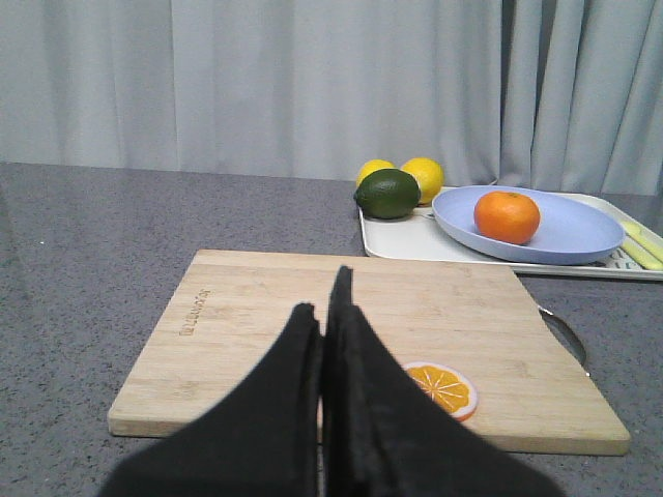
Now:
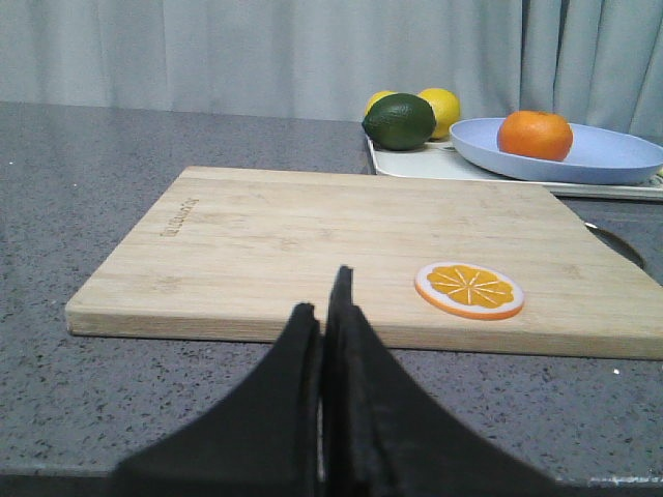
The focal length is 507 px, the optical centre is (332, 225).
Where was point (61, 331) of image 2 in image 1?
[103, 432]
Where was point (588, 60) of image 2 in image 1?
[563, 127]
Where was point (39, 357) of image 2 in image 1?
[89, 458]
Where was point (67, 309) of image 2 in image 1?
[110, 416]
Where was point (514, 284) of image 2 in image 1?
[471, 386]
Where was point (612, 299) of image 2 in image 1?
[551, 399]
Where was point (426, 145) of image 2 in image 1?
[412, 212]
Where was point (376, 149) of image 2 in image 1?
[367, 219]
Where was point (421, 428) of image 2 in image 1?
on the gripper
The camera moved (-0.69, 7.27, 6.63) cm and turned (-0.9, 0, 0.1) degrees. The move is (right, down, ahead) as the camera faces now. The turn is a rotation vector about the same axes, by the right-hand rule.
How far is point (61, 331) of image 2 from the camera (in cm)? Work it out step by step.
Same point in image 1: (103, 432)
Lens distortion: small
Without the rotation = (103, 432) rotated by (0.9, 0, -0.1) degrees = (105, 423)
Disparity in y = 423 - 331 = 92 px
Pixels from centre = 423 - 225 = 198 px
Depth = (focal length × move down - pixels from centre × move ahead) / disparity = (507 × 7.27 - 198 × 6.63) / 92 = (3685.89 - 1312.74) / 92 = 2373.15 / 92 = 25.8 cm
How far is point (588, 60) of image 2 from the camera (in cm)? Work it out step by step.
Same point in image 1: (563, 127)
Lens distortion: small
Without the rotation = (563, 127) rotated by (0.9, 0, -0.1) degrees = (564, 118)
Disparity in y = 118 - 60 = 58 px
Pixels from centre = 118 - 225 = -107 px
Depth = (focal length × move down - pixels from centre × move ahead) / disparity = (507 × 7.27 - (-107) × 6.63) / 58 = (3685.89 - (-709.41)) / 58 = 4395.3 / 58 = 75.8 cm
